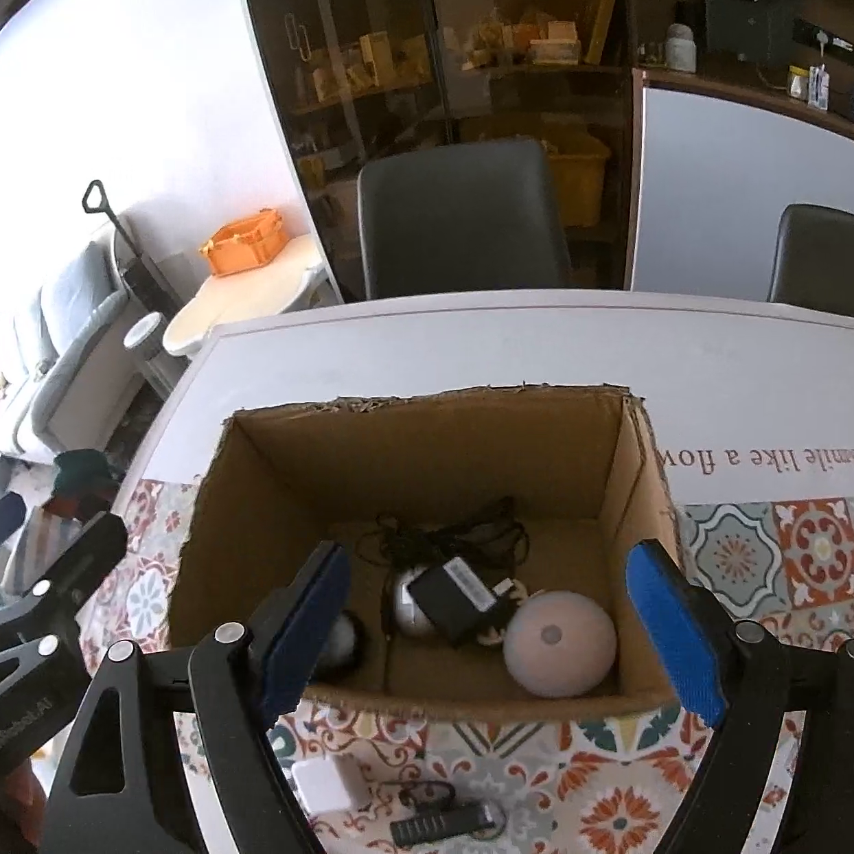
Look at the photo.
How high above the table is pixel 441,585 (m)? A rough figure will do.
0.05 meters.

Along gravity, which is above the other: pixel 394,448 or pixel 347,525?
Pixel 394,448.

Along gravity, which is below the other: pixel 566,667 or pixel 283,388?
Pixel 283,388.

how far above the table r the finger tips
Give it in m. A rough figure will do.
0.18 meters.

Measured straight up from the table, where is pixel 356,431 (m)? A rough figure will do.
0.13 meters.

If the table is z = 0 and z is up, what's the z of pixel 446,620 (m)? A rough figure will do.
0.05 meters.

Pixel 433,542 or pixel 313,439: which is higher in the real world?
Pixel 313,439.

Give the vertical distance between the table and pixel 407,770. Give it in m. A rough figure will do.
0.00 meters.

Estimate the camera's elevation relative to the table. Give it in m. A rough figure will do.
0.31 meters.

